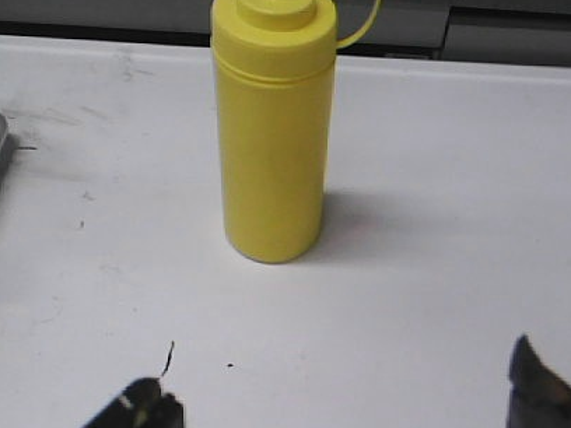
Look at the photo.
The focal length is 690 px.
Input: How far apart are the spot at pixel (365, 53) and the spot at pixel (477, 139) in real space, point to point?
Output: about 0.136 m
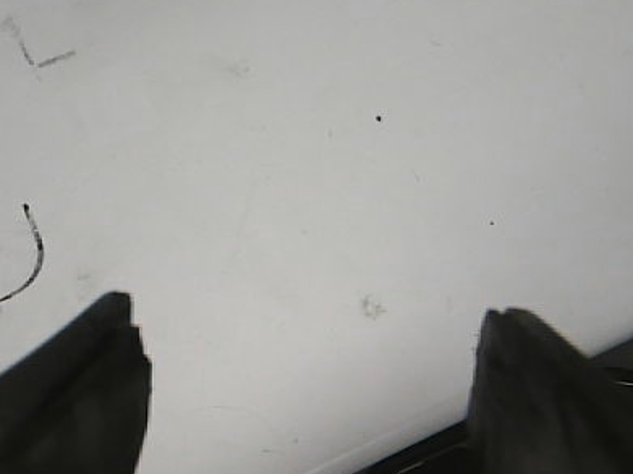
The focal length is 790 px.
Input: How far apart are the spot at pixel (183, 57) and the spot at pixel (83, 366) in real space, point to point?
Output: about 0.267 m
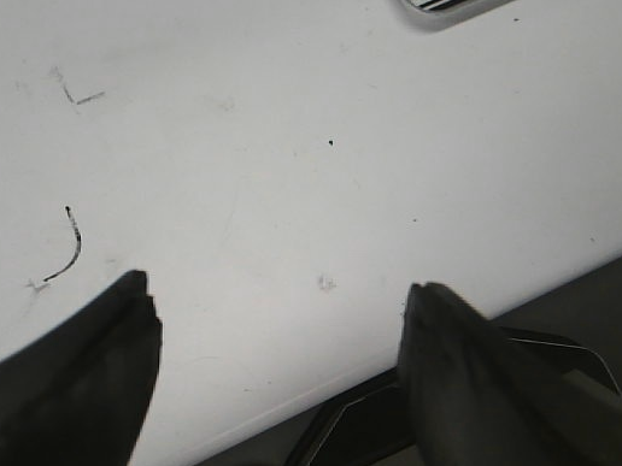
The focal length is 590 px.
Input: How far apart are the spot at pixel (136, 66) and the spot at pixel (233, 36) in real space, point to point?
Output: about 0.060 m
